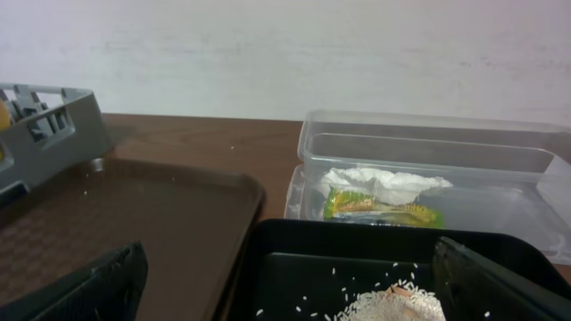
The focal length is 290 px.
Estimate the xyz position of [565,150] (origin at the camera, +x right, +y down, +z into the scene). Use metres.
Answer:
(0.332, -0.011, 0.337)

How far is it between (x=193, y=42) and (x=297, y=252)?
455mm

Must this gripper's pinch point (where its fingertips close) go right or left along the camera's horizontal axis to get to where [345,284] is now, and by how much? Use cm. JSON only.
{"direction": "right", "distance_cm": 6.0}

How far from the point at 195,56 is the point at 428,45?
1.442ft

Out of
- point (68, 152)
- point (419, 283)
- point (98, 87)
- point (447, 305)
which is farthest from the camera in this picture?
point (98, 87)

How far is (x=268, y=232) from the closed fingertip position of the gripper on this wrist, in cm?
20.9

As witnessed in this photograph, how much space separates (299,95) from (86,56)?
0.45 m

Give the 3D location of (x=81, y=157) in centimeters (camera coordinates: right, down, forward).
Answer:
(-31.7, -0.3, 45.2)

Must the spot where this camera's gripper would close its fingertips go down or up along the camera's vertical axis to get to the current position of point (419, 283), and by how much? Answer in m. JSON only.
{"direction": "down", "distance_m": 0.085}

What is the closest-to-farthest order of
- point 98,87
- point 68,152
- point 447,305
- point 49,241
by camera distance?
point 447,305, point 49,241, point 68,152, point 98,87

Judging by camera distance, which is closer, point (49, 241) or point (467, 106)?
point (49, 241)

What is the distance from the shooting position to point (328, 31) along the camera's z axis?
0.53 metres

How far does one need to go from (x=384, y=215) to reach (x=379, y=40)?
13.73 inches

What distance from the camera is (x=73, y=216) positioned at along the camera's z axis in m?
0.35

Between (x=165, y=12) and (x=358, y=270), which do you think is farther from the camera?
(x=165, y=12)

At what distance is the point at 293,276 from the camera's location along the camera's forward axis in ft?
0.93

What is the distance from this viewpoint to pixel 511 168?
387 millimetres

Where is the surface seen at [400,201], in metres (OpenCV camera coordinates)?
(0.135, 0.049, 0.333)

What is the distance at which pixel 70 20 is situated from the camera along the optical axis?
56.3 centimetres

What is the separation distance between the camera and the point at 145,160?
1.561ft

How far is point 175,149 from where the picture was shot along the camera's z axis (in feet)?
1.67

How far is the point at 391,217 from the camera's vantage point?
0.32 meters

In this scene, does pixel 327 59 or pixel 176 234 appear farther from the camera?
pixel 327 59

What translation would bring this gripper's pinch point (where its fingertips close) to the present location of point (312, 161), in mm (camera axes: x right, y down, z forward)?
(34, -32, 230)

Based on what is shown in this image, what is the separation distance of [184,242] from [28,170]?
242mm

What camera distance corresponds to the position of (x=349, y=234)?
29.3 centimetres

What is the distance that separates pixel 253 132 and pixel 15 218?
368 mm
